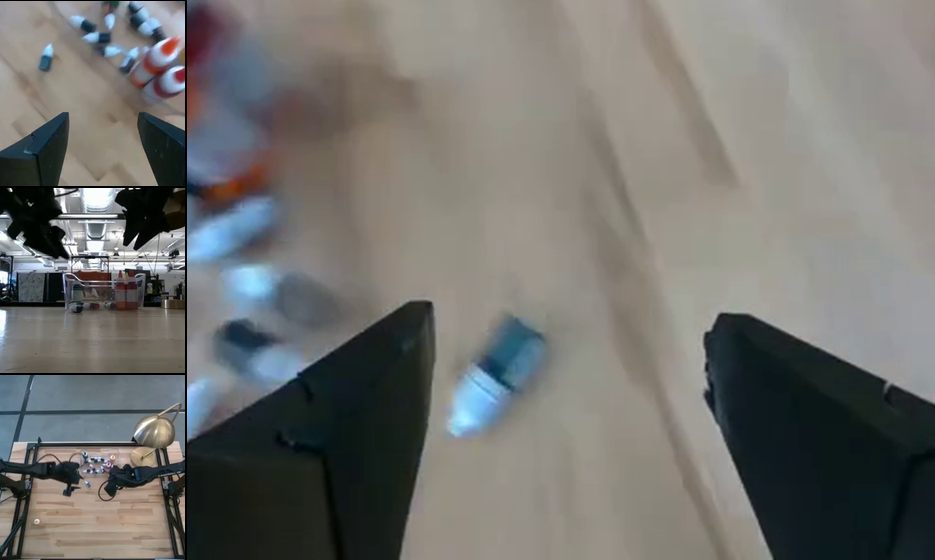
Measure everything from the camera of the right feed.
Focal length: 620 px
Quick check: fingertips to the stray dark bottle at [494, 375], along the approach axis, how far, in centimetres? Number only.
10.3

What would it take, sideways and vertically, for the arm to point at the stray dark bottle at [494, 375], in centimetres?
left: 2.1, down: 7.7

